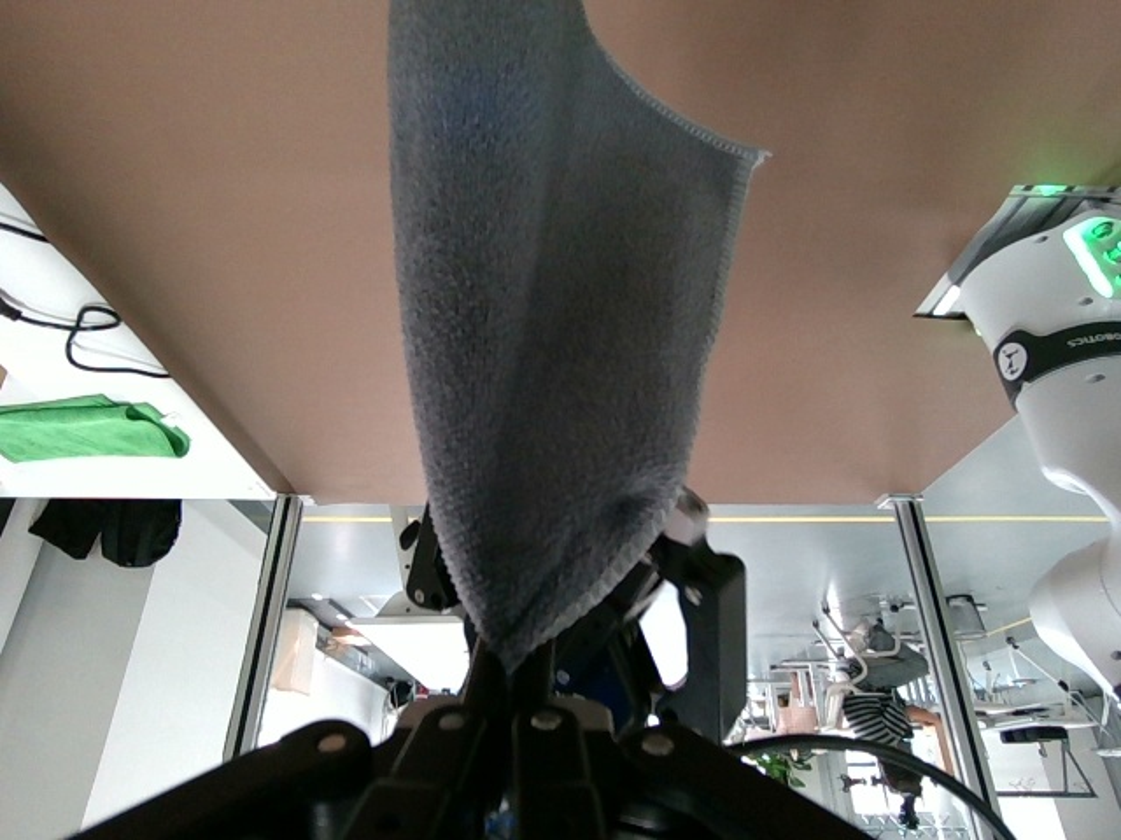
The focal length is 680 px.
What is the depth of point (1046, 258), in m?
0.650
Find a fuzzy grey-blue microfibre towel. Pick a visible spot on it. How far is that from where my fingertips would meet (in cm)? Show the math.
Where the fingertips would meet: pixel (520, 669), depth ≈ 16.4 cm
Fuzzy grey-blue microfibre towel: pixel (566, 210), depth ≈ 15.7 cm
Forward = object depth - fingertip depth = 15.7 - 16.4 = -0.7 cm
Right of the fingertips ≈ 1.1 cm
Down from the fingertips ≈ -10.9 cm
Total distance = √(forward² + right² + down²) = √((-0.7)² + 1.1² + (-10.9)²) = 11.0 cm
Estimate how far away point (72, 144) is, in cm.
57.0
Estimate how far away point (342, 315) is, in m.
0.775
